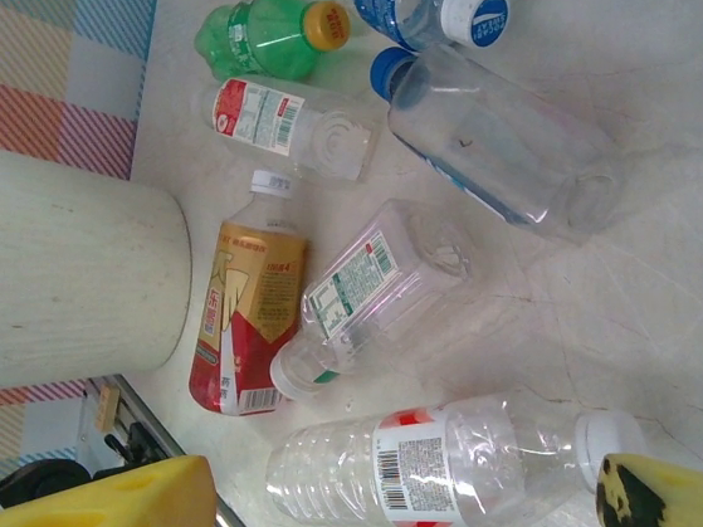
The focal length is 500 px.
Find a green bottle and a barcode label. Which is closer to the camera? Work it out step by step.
Green bottle: pixel (274, 34), depth: about 35.1 cm
Barcode label: pixel (393, 491), depth: about 24.1 cm
Depths: 24.1 < 35.1
Closer to the camera: barcode label
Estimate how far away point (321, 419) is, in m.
0.377
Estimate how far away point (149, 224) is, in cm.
51.0
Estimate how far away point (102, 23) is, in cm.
65.2
